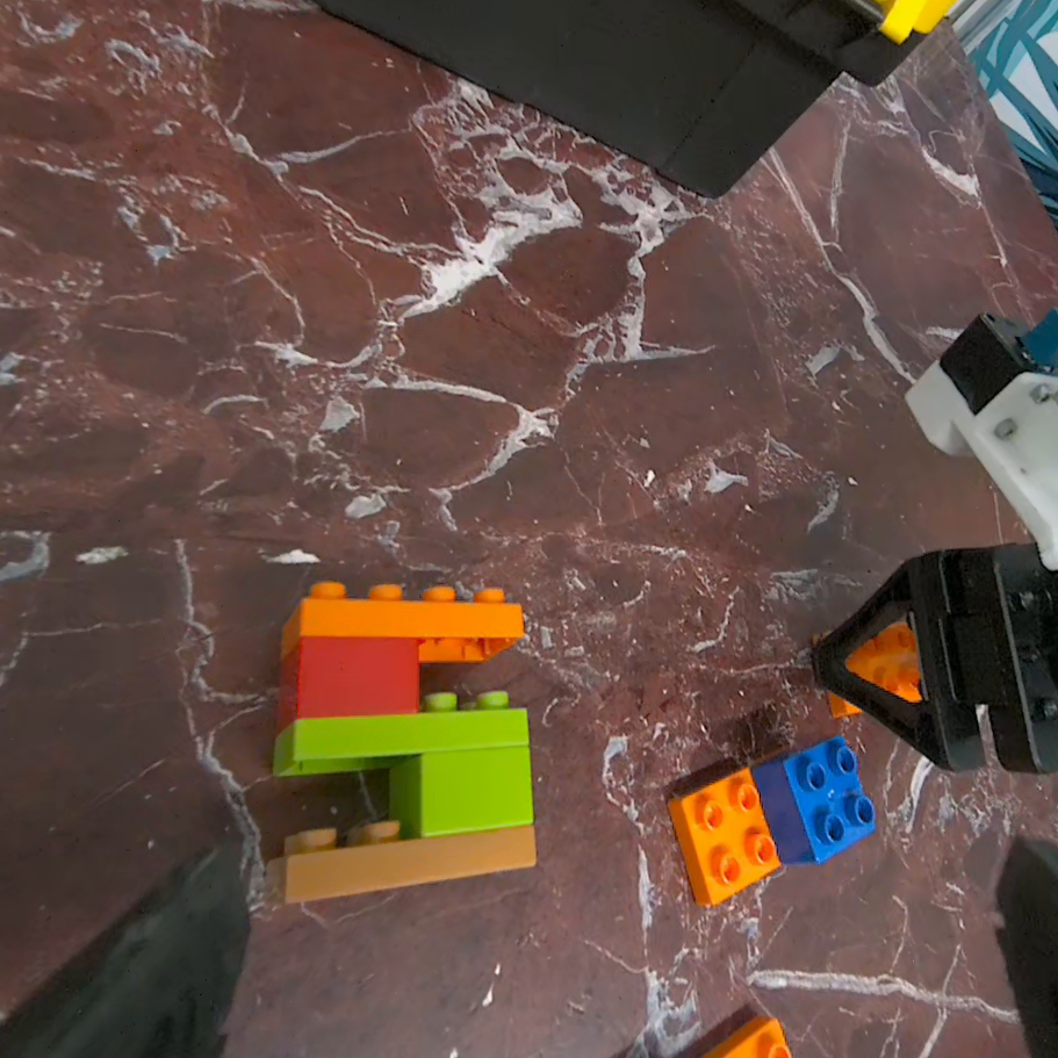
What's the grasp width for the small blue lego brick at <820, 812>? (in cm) 3.6 centimeters
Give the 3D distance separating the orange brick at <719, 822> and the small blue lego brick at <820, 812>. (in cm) 3.5 centimeters
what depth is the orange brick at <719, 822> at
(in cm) 26.5 centimeters
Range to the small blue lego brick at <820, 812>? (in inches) 10.5 inches
